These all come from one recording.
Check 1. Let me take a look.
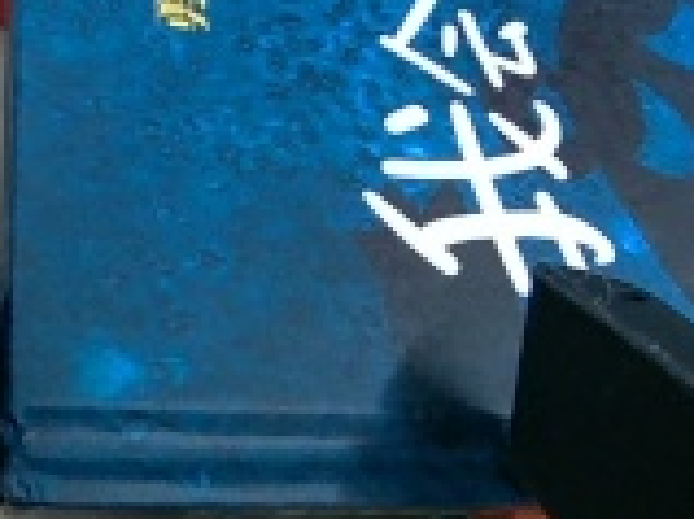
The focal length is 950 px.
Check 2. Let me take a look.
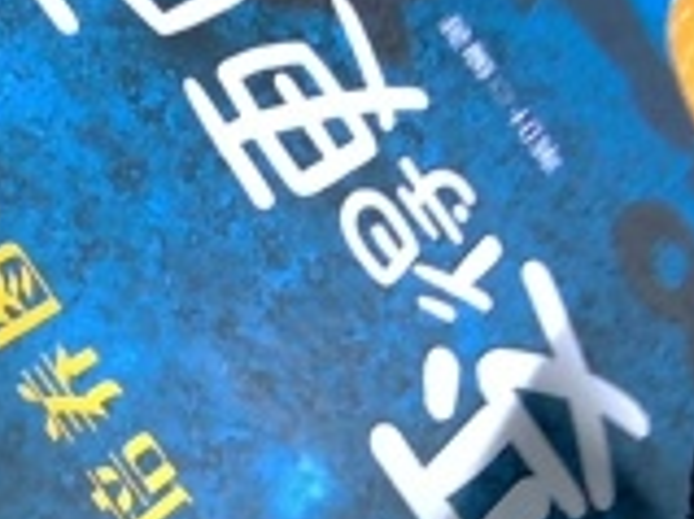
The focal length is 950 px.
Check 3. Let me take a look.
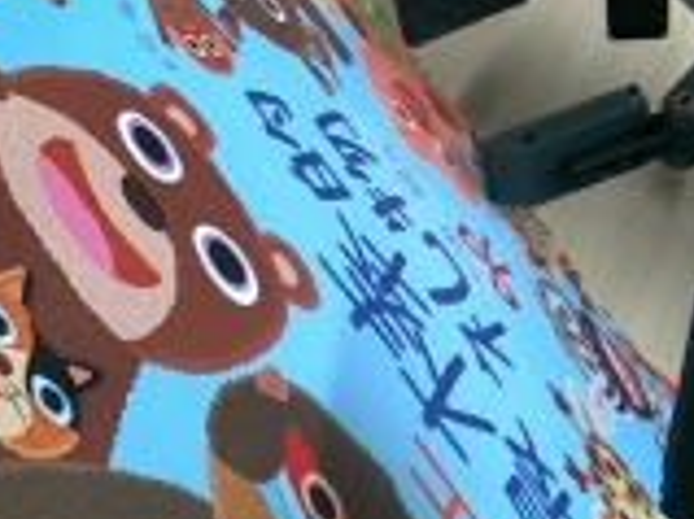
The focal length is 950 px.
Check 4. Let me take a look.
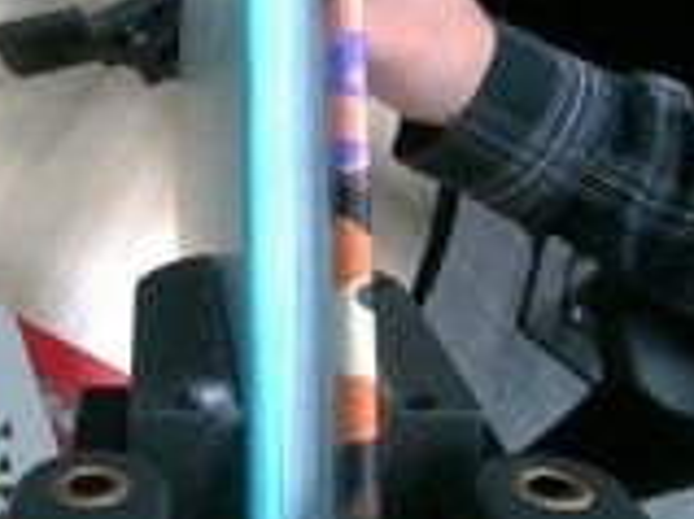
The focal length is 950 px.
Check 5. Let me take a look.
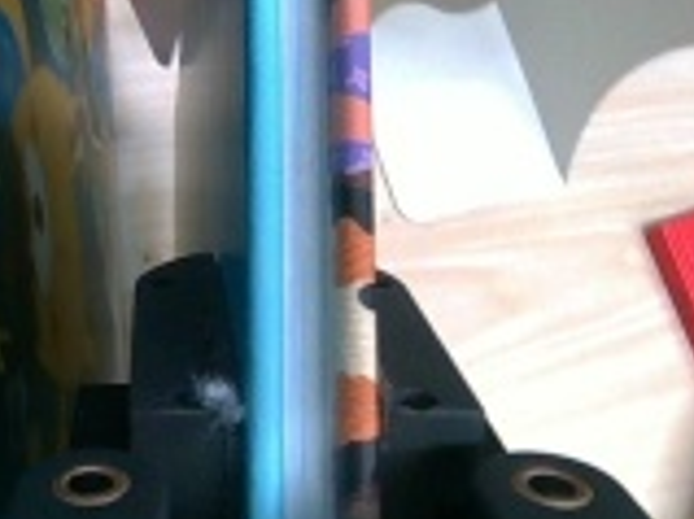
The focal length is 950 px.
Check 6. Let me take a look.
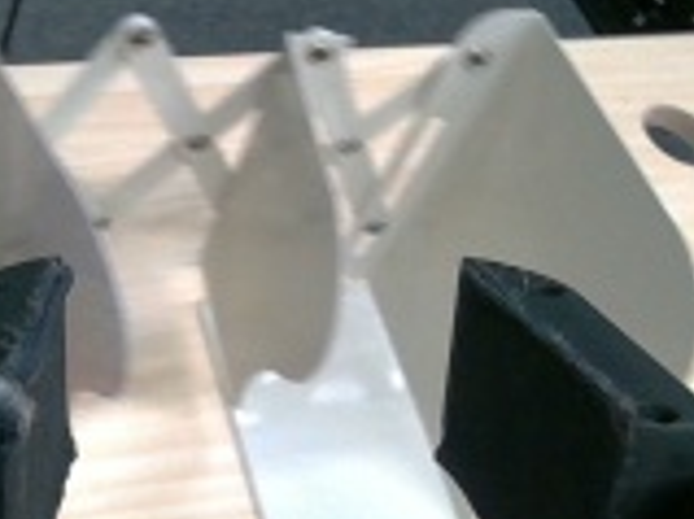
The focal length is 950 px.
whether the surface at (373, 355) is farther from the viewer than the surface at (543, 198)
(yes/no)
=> yes
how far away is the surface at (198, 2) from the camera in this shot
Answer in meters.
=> 1.570 m
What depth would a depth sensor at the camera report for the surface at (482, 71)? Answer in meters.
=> 0.346 m
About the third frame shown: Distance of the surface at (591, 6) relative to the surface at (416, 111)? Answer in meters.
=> 0.197 m
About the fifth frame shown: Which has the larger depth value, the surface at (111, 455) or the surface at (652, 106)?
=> the surface at (652, 106)
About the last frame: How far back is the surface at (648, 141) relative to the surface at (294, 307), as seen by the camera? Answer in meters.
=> 0.277 m
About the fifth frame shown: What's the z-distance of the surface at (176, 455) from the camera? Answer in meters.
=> 0.078 m
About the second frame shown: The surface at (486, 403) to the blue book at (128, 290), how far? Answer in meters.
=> 0.038 m
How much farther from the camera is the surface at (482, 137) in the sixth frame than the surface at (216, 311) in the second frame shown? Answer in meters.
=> 0.283 m
